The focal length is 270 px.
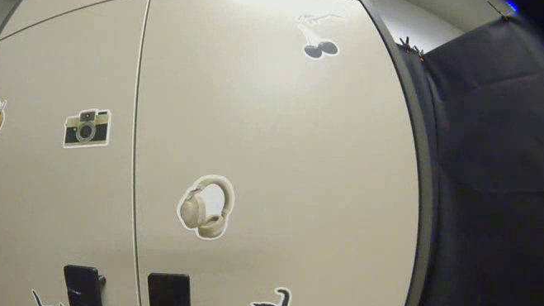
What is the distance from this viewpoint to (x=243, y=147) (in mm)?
208

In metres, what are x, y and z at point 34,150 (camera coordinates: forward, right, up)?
(0.176, -0.220, 0.016)

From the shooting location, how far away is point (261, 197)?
201 mm

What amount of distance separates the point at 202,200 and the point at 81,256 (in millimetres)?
121

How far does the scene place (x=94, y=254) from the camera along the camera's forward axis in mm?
164

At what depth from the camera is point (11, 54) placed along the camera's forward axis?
198 mm

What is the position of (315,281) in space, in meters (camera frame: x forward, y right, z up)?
(0.193, 0.042, -0.116)

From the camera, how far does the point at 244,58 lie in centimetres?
22.6

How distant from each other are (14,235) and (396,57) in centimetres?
44.8

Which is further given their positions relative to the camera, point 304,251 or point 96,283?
point 304,251

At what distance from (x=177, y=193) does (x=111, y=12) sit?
0.829 feet

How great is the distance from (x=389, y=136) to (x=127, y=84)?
9.50 inches

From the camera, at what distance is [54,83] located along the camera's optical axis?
0.196 m

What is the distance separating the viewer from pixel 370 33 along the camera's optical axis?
10.19 inches

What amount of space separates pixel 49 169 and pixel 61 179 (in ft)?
0.065

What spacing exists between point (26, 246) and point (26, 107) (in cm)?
16.9

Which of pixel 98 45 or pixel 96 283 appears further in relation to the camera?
pixel 98 45

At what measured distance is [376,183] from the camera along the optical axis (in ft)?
0.721

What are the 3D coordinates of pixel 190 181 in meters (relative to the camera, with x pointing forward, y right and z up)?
(0.194, -0.062, -0.024)

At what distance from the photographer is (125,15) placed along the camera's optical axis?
0.740 feet

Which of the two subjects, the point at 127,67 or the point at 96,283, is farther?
the point at 127,67
